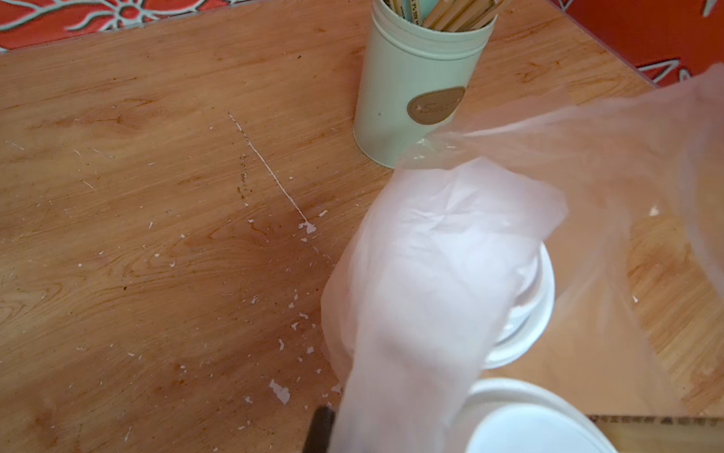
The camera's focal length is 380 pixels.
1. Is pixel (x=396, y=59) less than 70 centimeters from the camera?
yes
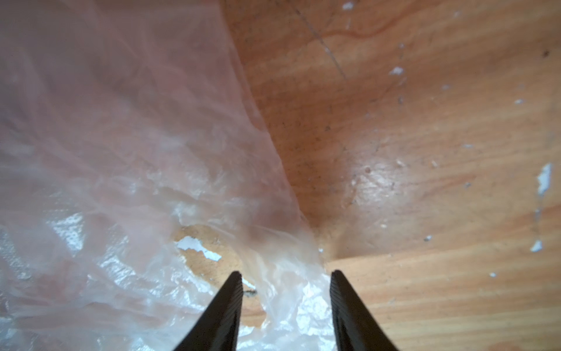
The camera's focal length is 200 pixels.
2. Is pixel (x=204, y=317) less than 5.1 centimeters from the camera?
no
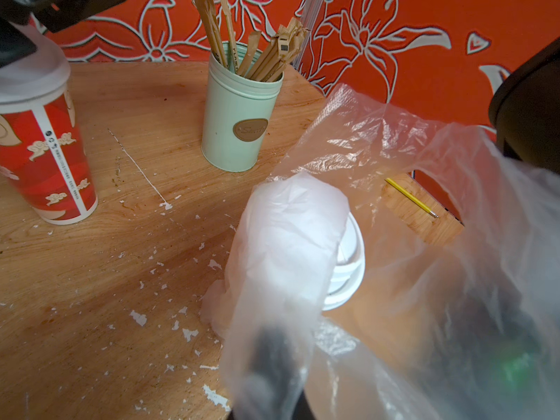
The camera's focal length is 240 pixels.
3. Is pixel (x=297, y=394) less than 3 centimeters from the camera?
no
